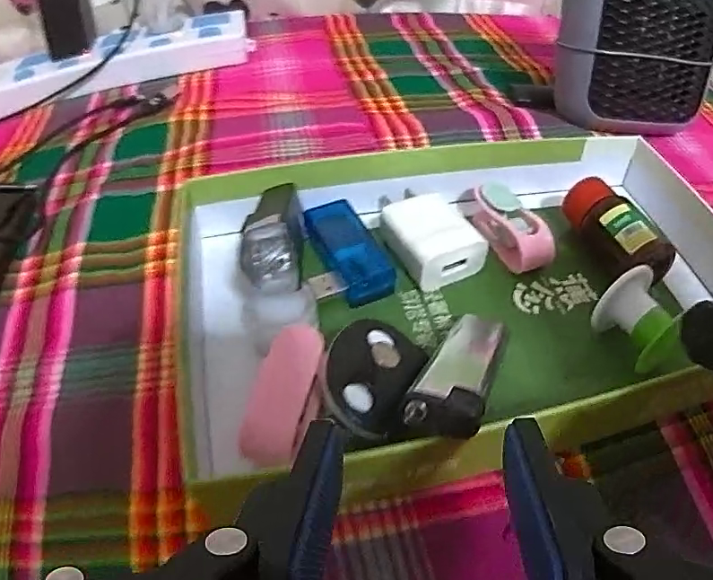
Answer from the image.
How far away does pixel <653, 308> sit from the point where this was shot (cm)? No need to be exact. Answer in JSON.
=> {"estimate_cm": 19}
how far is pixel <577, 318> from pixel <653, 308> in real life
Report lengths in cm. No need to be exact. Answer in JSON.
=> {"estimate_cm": 4}
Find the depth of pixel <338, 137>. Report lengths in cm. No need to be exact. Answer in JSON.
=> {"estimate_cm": 32}
